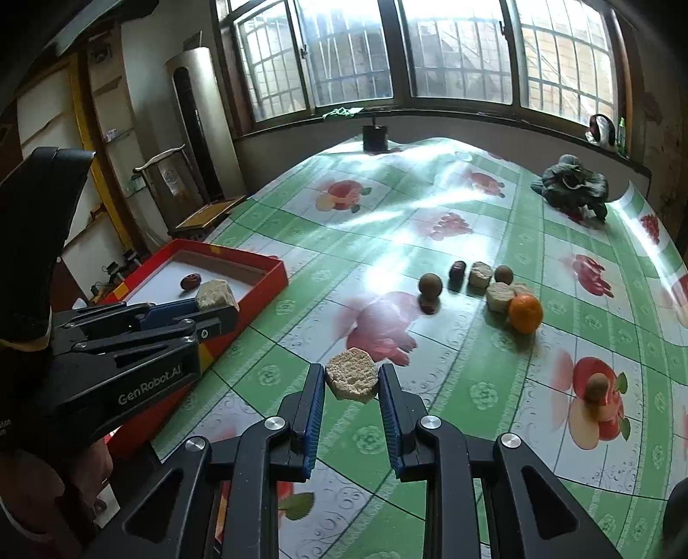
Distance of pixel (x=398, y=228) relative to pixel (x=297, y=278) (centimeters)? 15.9 cm
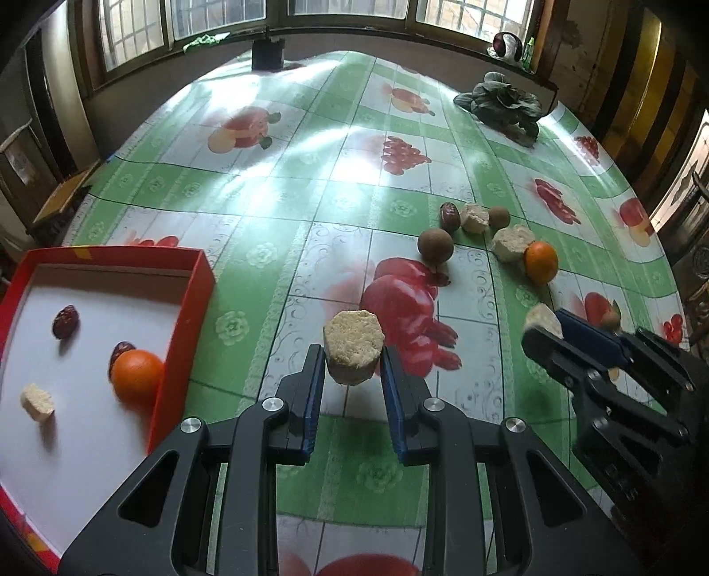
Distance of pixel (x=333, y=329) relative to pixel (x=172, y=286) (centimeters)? 12.7 cm
